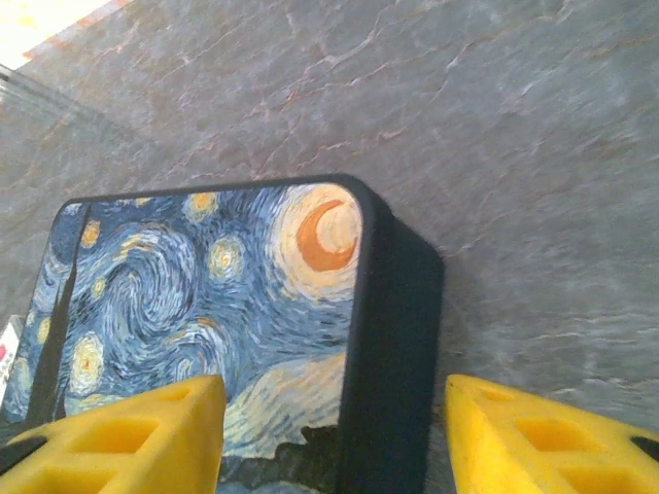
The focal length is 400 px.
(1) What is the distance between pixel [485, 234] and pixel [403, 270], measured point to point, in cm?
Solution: 5.6
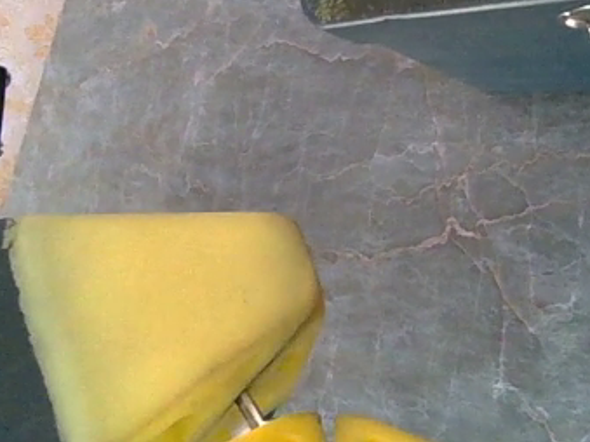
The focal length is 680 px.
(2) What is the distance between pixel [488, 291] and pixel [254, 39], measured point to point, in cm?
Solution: 18.1
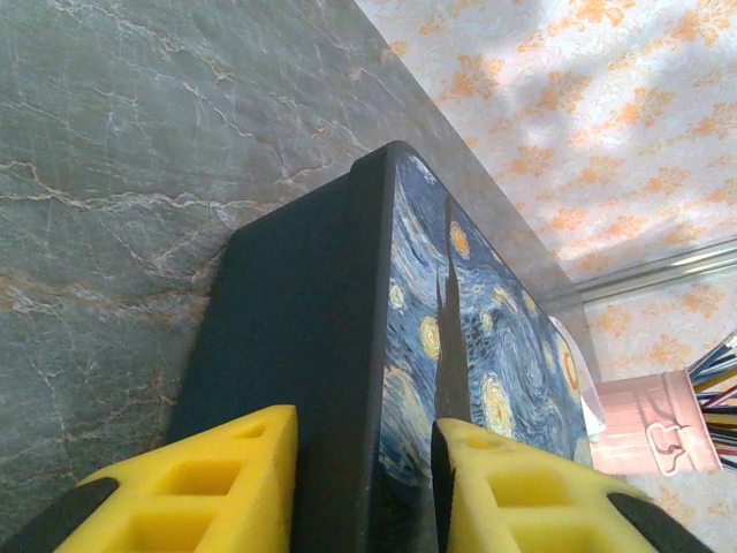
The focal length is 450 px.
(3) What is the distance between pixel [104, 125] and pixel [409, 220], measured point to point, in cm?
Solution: 10.5
